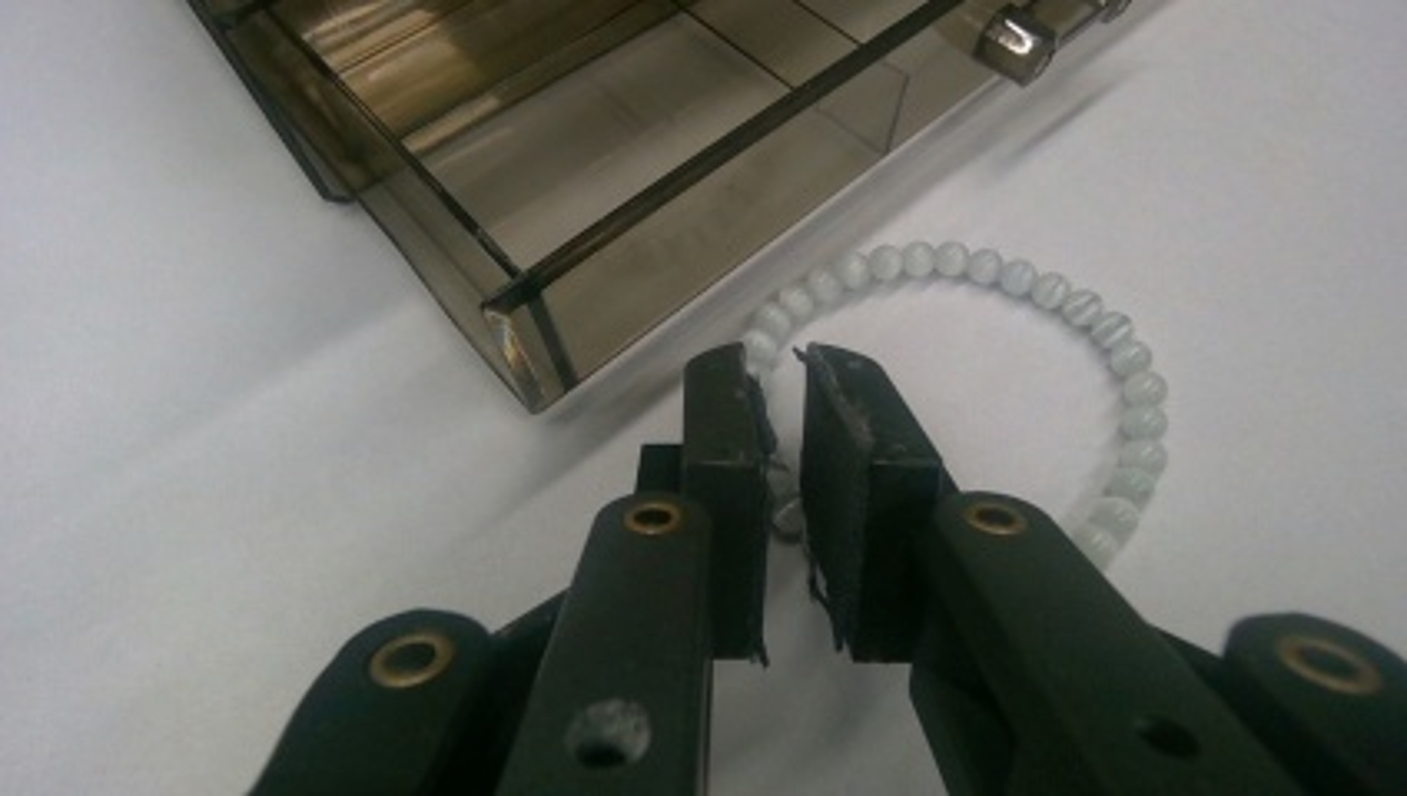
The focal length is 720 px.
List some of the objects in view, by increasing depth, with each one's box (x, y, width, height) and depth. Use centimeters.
- white beaded bracelet: [740, 242, 428, 325], 10.5 cm
- transparent brown plastic box: [189, 0, 803, 411], 13.7 cm

